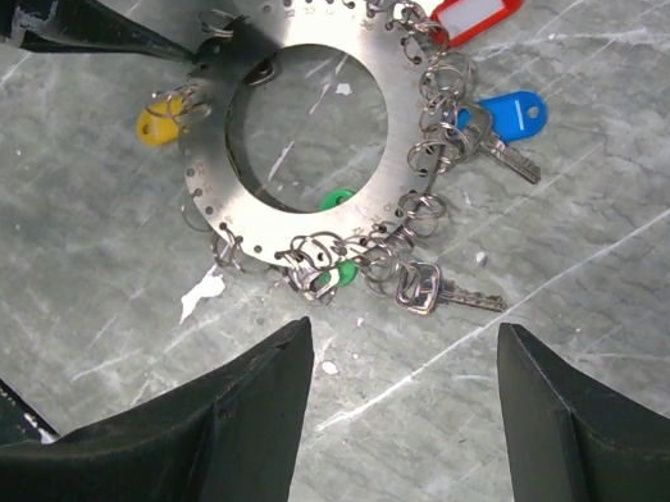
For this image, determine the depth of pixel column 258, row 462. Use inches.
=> Roughly 4.1 inches
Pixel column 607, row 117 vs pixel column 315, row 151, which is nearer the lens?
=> Pixel column 607, row 117
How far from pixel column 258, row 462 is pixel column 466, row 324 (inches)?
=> Roughly 6.9 inches
